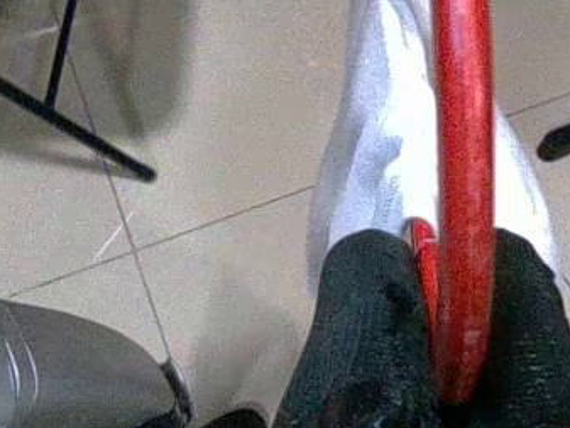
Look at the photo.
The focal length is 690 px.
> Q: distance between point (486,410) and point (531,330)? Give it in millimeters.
approximately 10 mm
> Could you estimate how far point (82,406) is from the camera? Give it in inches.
approximately 17.9 in
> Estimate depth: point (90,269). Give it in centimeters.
approximately 100.9 cm
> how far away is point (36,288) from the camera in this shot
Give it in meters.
approximately 1.002 m
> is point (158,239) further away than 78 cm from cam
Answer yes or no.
yes
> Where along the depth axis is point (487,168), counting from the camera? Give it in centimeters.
approximately 6.0 cm
